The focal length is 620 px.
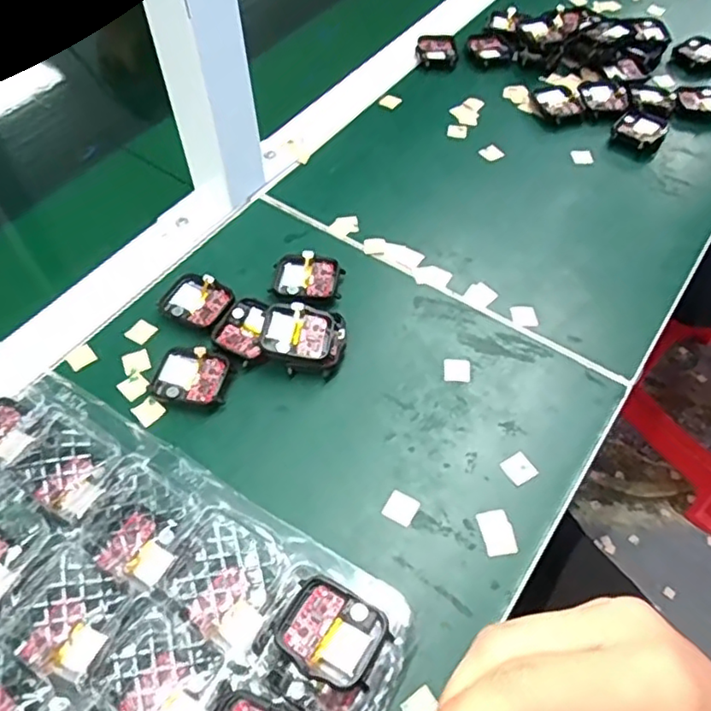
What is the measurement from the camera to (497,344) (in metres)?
0.40

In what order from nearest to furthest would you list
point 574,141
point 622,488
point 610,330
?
point 610,330 < point 574,141 < point 622,488

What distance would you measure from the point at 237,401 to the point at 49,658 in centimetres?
15.8

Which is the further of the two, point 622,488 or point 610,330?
point 622,488

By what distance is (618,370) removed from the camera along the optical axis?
0.39 meters

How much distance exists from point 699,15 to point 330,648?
73.5 cm

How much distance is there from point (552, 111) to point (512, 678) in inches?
18.45

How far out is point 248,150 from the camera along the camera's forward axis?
44.9 cm

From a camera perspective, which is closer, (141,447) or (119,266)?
(141,447)

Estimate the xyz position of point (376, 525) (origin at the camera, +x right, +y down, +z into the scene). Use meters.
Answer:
(0.011, 0.091, 0.332)

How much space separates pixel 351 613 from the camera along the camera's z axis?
0.28 meters

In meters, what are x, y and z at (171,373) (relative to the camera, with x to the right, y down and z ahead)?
(-0.112, 0.011, 0.378)

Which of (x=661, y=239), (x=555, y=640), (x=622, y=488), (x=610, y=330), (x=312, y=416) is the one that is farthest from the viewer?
(x=622, y=488)

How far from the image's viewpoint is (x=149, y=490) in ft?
1.06

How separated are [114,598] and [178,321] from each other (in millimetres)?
174

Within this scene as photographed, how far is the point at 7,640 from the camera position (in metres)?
0.28

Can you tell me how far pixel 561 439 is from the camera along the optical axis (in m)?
0.36

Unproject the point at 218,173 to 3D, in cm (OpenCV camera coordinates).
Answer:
(-9.7, -12.9, 43.9)

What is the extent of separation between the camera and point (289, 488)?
34.4cm

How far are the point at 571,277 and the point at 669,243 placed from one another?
0.09 metres

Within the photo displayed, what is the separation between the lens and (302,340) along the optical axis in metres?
0.38

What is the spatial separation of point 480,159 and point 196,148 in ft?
0.73

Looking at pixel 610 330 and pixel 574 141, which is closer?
pixel 610 330
